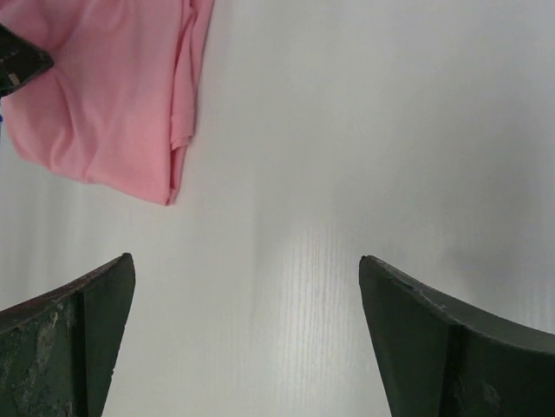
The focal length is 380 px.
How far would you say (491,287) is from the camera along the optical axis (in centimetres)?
18.2

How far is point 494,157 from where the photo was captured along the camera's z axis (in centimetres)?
18.6

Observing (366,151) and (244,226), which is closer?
(366,151)

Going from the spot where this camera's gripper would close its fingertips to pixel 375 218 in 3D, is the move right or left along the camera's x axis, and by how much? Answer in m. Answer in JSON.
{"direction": "right", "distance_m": 0.069}

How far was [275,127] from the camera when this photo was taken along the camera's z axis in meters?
0.269

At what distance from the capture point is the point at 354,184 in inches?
9.02

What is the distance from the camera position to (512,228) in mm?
179

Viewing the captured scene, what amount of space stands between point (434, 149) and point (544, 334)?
14.1 cm

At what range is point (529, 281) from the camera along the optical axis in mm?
173

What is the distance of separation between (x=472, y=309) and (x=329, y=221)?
0.469 ft

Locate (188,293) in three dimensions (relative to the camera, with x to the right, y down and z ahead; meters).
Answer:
(-0.075, 0.071, 0.310)

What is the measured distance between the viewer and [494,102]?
0.188 meters

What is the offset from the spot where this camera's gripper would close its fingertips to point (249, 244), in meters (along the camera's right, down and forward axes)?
(-0.009, 0.005, 0.127)

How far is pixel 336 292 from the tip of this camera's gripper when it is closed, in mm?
99

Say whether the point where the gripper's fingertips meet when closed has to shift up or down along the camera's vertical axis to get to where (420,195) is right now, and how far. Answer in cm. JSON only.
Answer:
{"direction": "up", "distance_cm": 2.9}

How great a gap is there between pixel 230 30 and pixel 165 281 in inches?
8.72

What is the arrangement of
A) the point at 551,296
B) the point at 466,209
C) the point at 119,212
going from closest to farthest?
1. the point at 551,296
2. the point at 466,209
3. the point at 119,212

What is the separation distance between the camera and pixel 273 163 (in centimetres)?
26.7

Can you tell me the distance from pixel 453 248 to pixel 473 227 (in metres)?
0.014

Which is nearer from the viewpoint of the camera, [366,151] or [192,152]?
[366,151]

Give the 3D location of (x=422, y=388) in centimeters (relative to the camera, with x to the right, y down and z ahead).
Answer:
(3.7, 4.6, 9.6)

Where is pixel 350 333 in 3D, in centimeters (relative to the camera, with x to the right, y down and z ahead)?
(4.3, 7.3, 22.3)

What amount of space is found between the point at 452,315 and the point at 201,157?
258 mm

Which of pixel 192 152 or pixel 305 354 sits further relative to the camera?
pixel 192 152

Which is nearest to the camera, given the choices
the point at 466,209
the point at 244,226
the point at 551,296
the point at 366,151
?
the point at 551,296

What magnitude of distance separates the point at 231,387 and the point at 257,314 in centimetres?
6.1

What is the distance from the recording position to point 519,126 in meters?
0.181
